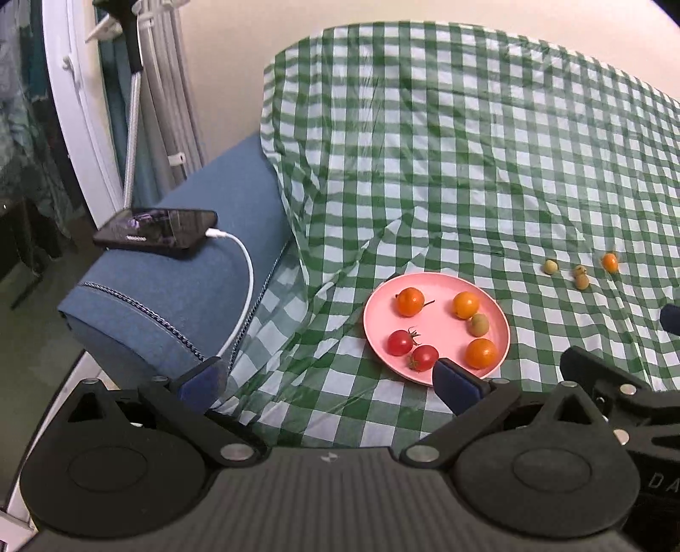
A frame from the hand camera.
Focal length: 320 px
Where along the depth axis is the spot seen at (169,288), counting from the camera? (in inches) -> 11.1 in
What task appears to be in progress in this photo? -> Sorting small fruits onto a plate
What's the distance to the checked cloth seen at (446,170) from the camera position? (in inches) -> 24.4 in
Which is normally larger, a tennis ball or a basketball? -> A basketball is normally larger than a tennis ball.
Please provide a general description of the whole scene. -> A black gripper is positioned in front of a seat covered with a green and white checked cloth. Several small round fruits are on the cloth and on a round dish. To the left, there is a blue upholstered armrest beside a glass door.
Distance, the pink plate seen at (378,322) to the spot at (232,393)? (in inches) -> 8.3 in
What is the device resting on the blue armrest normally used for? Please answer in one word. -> Communication
